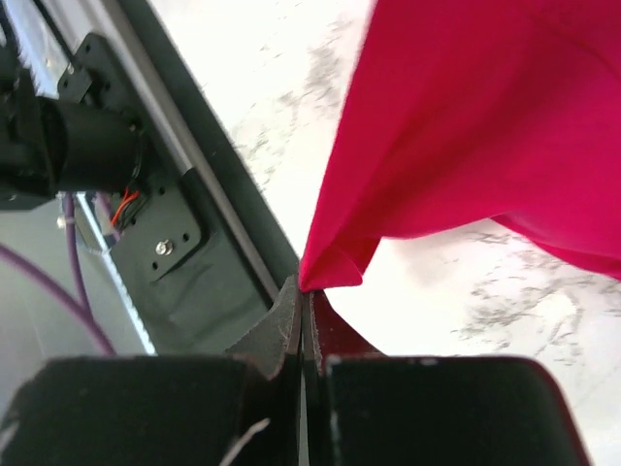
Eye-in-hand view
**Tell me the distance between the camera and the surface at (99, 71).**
I'd estimate 29.7 cm.

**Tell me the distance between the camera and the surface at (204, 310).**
I'd estimate 27.3 cm.

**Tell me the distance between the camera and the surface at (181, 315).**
I'd estimate 28.3 cm.

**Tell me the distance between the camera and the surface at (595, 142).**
I'd estimate 15.7 cm.

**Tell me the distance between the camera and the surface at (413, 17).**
I'd estimate 14.9 cm.

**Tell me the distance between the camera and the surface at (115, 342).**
I'd estimate 32.8 cm.

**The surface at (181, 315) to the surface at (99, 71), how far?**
~20.2 cm

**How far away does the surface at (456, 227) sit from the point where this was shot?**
19.2 cm, roughly.

